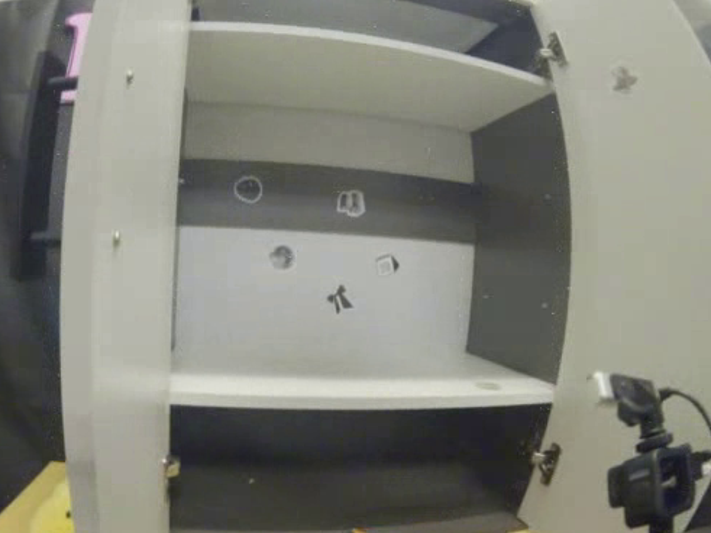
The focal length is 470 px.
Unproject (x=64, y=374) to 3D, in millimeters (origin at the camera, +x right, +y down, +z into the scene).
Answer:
(-110, 47, 146)

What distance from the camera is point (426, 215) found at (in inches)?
28.93

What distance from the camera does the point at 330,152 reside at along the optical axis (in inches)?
27.12

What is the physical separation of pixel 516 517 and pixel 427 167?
591 mm

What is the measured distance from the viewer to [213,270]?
645 millimetres

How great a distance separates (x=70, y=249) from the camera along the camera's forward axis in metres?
0.150

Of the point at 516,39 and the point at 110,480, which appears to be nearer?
the point at 110,480

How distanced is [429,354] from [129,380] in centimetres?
58.4

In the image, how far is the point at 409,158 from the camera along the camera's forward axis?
72.5cm

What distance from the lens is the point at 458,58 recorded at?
52.3cm

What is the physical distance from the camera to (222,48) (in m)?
0.484

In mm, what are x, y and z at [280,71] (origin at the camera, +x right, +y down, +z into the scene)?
(-80, -293, 559)

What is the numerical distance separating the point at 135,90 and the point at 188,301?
477mm

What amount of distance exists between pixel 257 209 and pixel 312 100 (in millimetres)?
207

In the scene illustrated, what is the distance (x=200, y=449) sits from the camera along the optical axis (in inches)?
24.66

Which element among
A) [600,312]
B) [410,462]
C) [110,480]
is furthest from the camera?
[410,462]

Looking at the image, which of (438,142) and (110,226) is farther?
(438,142)

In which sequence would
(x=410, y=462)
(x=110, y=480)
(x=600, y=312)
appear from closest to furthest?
(x=110, y=480), (x=600, y=312), (x=410, y=462)

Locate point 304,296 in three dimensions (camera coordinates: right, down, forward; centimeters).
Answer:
(-7.5, 5.0, 68.5)

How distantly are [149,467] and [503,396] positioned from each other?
1.249 ft

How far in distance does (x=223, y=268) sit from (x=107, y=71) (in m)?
0.506

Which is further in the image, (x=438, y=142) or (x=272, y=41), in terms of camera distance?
(x=438, y=142)

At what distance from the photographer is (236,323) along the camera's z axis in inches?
25.90
